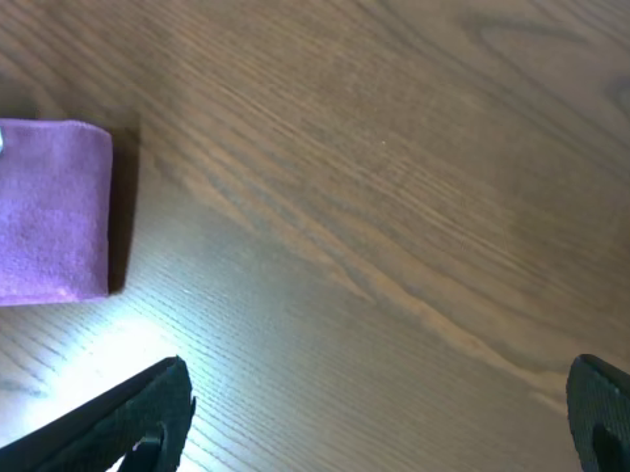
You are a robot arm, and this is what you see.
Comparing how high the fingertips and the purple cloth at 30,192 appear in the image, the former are lower.
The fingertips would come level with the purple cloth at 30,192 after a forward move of 20.3 cm.
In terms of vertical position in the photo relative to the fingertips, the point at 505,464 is further down.
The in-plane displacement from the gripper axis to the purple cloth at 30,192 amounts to 23.7 cm to the left and 2.3 cm down.
